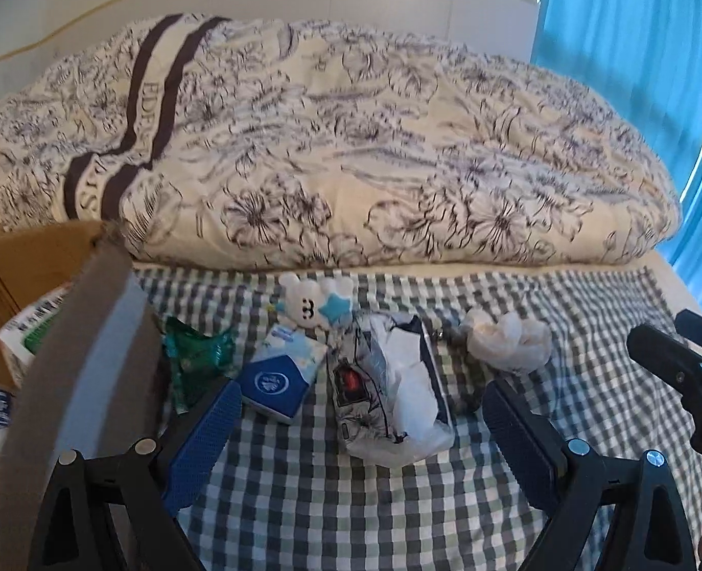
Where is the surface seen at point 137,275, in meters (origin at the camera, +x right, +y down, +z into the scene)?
(-0.249, -0.014, 0.306)

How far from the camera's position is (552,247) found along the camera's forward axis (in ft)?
1.09

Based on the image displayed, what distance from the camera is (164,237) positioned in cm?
29.4

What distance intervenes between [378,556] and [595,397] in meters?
0.24

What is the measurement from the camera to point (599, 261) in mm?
348

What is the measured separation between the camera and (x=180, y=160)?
14.27 inches

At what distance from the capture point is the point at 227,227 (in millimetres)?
297

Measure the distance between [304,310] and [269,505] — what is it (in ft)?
0.52

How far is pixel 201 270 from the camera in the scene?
324mm

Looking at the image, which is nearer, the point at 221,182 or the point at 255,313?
the point at 255,313

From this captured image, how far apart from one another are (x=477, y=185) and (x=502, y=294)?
0.13m

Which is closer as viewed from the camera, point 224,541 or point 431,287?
point 224,541

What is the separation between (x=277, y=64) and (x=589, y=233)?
56.8 cm

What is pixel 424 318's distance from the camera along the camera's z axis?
0.28m

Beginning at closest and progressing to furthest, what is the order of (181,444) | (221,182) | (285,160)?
(181,444) < (221,182) < (285,160)

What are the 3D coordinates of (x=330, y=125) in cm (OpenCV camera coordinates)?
(-3.1, -23.7, 42.4)

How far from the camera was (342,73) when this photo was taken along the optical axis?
0.46m
